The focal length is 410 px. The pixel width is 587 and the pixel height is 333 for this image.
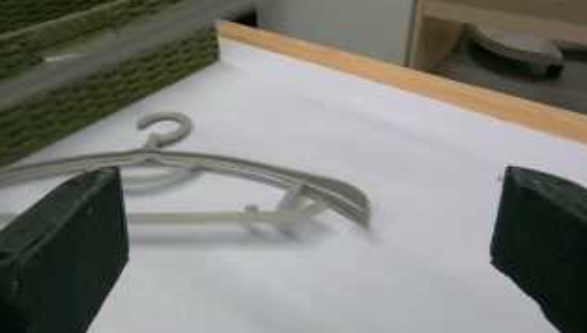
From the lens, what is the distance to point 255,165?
378 mm

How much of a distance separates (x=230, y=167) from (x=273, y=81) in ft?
0.59

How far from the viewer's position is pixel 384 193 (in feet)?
1.18

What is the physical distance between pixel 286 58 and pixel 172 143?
0.743 feet

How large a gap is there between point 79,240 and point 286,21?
1807 mm

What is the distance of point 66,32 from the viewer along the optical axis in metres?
0.40

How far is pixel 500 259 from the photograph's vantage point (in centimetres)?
9.4

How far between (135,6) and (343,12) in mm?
1288

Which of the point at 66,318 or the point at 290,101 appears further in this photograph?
the point at 290,101

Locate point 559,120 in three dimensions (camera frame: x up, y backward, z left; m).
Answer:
(0.051, -0.463, -0.295)

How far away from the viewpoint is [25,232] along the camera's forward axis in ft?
0.21

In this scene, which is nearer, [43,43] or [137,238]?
[137,238]

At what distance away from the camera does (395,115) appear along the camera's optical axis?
1.488ft

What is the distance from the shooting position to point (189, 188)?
1.221 feet

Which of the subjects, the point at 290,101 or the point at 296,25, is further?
the point at 296,25

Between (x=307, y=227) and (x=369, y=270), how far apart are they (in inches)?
2.37

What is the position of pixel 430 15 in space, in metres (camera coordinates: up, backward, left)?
(0.543, -1.473, -0.493)

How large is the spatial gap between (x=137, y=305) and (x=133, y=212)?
0.10 meters

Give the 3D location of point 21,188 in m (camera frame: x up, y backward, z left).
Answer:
(-0.021, -0.375, 0.261)

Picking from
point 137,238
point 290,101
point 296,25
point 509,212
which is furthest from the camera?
point 296,25

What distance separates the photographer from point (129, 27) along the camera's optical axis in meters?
0.45

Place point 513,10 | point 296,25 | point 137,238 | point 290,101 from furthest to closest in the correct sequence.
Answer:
point 296,25 → point 513,10 → point 290,101 → point 137,238

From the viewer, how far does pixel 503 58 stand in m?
1.85
